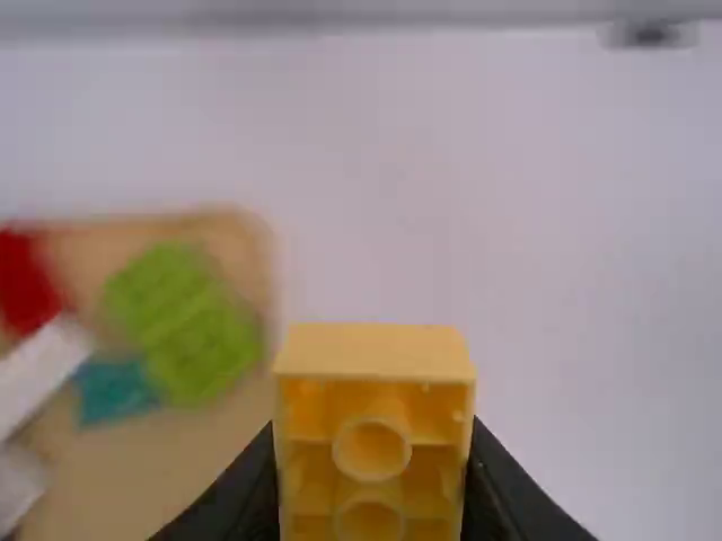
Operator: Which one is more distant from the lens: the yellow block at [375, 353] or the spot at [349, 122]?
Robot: Looking at the yellow block at [375, 353] and the spot at [349, 122], the one further back is the spot at [349, 122].
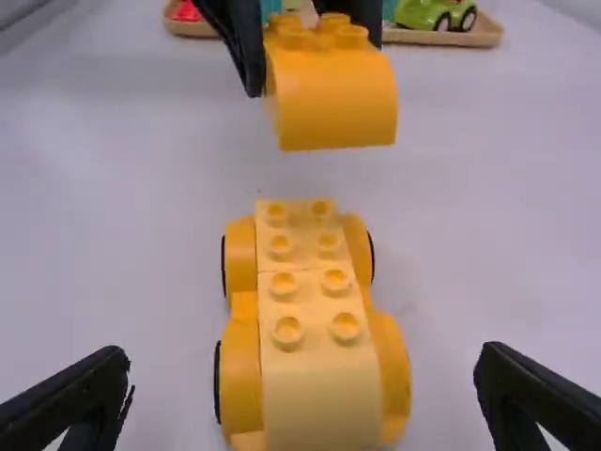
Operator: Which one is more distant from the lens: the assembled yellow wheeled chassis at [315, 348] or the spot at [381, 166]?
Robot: Looking at the assembled yellow wheeled chassis at [315, 348] and the spot at [381, 166], the one further back is the spot at [381, 166].
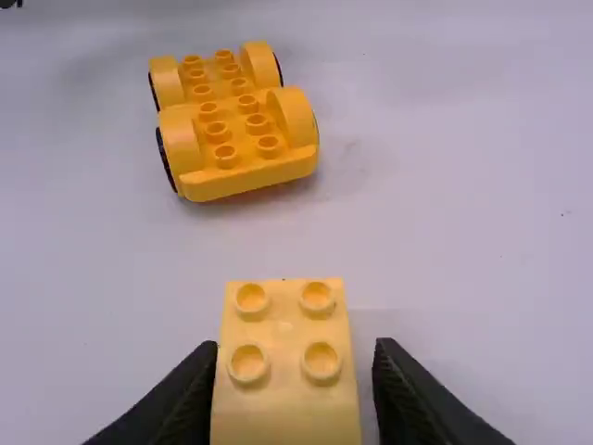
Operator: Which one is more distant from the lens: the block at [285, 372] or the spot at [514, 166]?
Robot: Looking at the block at [285, 372] and the spot at [514, 166], the one further back is the spot at [514, 166].
